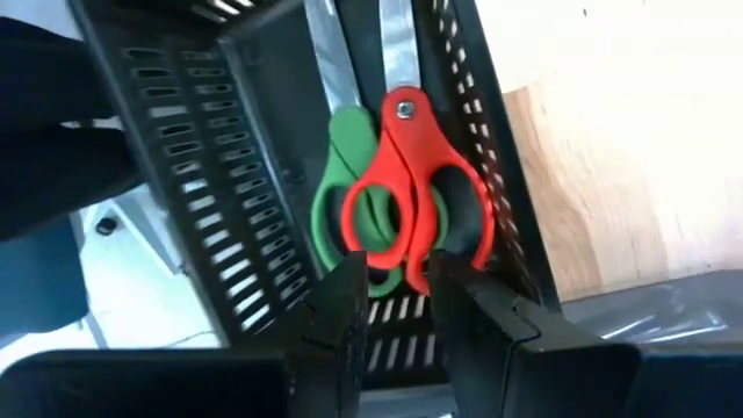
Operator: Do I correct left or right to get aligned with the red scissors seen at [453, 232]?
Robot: right
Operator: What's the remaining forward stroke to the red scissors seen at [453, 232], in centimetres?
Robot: approx. 3.8 centimetres
